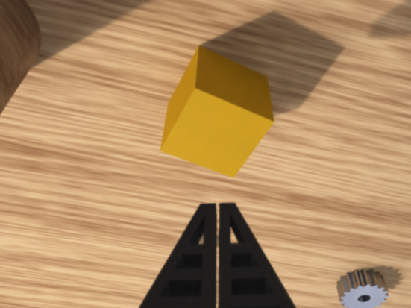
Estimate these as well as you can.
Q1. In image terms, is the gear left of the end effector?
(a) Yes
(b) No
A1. b

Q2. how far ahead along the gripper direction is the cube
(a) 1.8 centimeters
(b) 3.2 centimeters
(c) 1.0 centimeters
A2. b

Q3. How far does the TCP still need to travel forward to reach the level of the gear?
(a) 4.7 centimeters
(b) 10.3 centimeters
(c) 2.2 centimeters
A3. a

